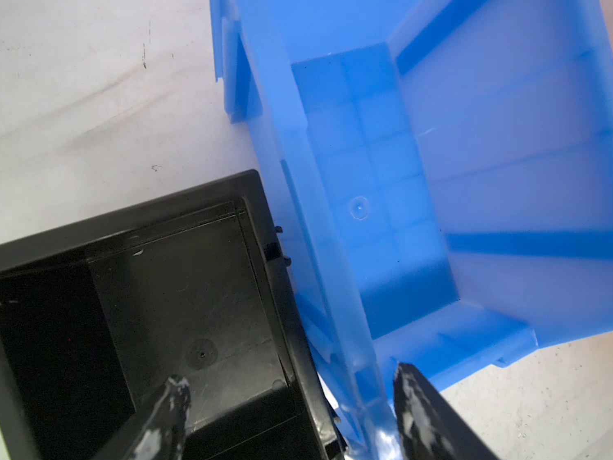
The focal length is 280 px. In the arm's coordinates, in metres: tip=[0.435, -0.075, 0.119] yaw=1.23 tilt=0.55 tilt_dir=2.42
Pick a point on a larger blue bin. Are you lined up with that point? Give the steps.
Larger blue bin: pixel (431, 107)
Where the gripper would land: (243, 311)
Error right in the image: about 0.131 m
Error up in the image: about 0.134 m
Image right, in the arm's axes = (cos(yaw), sin(yaw)) = (cos(1.23), sin(1.23)) = (0.334, 0.942)
Image up, in the arm's axes = (-sin(yaw), cos(yaw)) = (-0.942, 0.334)
Move = error right * image right + error up * image up = 0.131 * (0.334, 0.942) + 0.134 * (-0.942, 0.334) = (-0.082, 0.168) m
Target = tip + move = (0.435, -0.075) + (-0.082, 0.168) = (0.353, 0.093) m
Distance to move = sqrt((-0.082)^2 + 0.168^2) = 0.187 m
Lined up (within 0.02 m)? 0.187 >= 0.02, so no
